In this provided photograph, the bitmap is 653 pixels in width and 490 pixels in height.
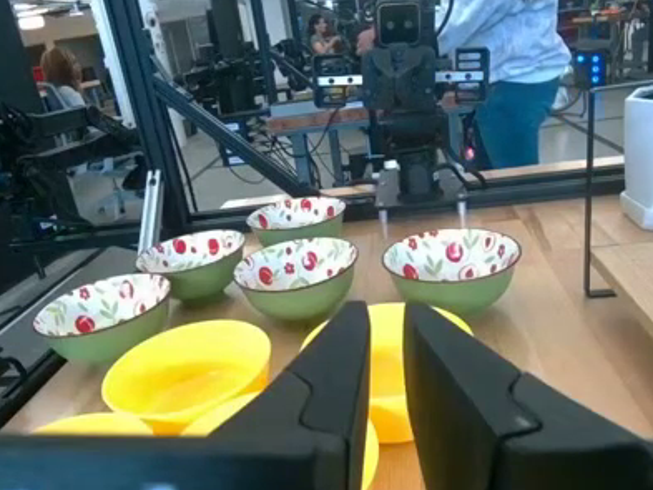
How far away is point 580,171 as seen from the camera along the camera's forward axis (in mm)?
660

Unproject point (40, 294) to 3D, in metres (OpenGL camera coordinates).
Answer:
(-1.219, -0.212, -2.322)

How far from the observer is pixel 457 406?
74 millimetres

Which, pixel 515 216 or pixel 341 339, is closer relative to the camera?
pixel 341 339

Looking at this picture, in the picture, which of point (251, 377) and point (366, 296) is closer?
point (251, 377)

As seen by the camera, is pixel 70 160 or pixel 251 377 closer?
pixel 251 377

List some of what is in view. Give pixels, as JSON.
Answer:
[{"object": "person", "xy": [505, 14]}]

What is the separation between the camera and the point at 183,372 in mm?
398

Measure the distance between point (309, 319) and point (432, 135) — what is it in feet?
1.005

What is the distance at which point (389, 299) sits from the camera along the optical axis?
482mm

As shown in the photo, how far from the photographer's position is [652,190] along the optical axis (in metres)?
0.504

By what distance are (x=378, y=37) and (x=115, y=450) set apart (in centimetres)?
58.7

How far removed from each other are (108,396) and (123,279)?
6.76 inches

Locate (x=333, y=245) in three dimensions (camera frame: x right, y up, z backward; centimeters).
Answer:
(0.7, 0.0, -50.3)

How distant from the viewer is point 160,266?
54.4cm

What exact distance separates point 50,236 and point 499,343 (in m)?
0.643

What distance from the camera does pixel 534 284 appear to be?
0.469m

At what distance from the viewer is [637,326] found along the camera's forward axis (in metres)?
0.395
